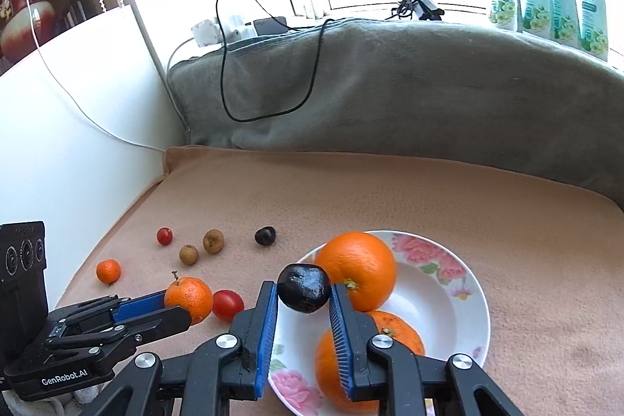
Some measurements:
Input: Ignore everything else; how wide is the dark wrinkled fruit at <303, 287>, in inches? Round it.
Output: roughly 1 in
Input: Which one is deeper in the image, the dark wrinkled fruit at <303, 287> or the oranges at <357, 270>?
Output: the oranges
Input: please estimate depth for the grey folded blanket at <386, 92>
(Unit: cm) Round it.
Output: roughly 27 cm
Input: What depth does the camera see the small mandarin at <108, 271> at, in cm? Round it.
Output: roughly 32 cm
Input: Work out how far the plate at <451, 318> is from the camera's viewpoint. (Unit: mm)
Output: roughly 181 mm
